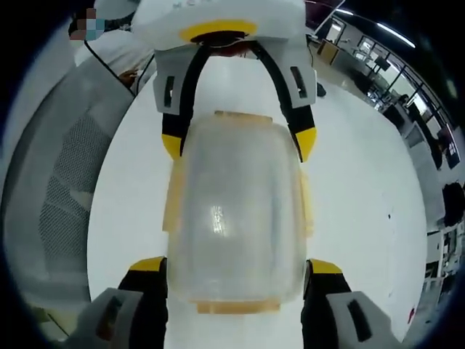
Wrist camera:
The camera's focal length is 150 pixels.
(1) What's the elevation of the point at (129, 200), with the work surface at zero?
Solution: 0 cm.
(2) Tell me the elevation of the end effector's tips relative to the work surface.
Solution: 4 cm.
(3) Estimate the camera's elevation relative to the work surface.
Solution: 18 cm.
